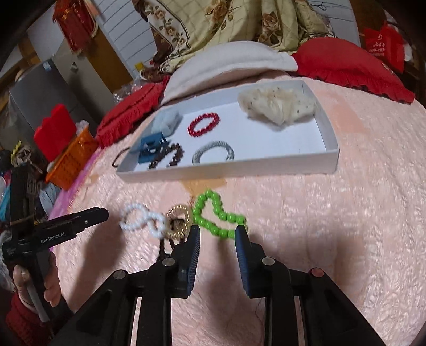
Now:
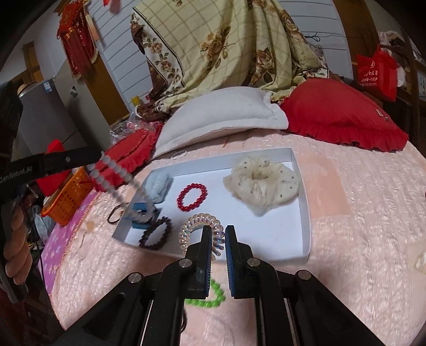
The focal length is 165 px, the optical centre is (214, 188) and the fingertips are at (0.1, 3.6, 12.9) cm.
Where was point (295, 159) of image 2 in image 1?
[308, 87]
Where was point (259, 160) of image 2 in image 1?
[272, 87]
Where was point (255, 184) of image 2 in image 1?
[271, 100]
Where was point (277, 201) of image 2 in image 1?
[294, 116]
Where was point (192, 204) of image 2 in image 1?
[205, 128]
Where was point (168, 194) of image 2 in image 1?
[178, 128]
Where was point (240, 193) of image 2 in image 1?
[257, 106]
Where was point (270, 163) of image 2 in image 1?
[283, 90]
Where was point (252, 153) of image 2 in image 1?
[264, 85]
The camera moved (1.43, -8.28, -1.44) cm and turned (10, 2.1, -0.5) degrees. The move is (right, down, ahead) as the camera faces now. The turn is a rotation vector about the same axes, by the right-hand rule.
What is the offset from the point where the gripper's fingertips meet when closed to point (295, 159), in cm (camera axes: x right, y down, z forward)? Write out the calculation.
Same point in image 1: (308, 87)
Lens distortion: too large to triangulate
Estimated depth: about 25.4 cm
Right of the camera: about 13.8 cm
Down from the camera: about -5.0 cm
From the fingertips = (right, down, depth) - fingertips = (13.8, -5.0, 25.4) - (0.1, 3.6, 12.9) = (13.7, -8.6, 12.5) cm
Between the fingers? no
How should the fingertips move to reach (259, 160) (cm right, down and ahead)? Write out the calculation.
Same point in image 1: (272, 87)
Lens distortion: too large to triangulate
Estimated depth: about 28.1 cm
Right of the camera: about 8.1 cm
Down from the camera: about -5.1 cm
From the fingertips = (right, down, depth) - fingertips = (8.1, -5.1, 28.1) - (0.1, 3.6, 12.9) = (8.0, -8.7, 15.2) cm
Between the fingers? no
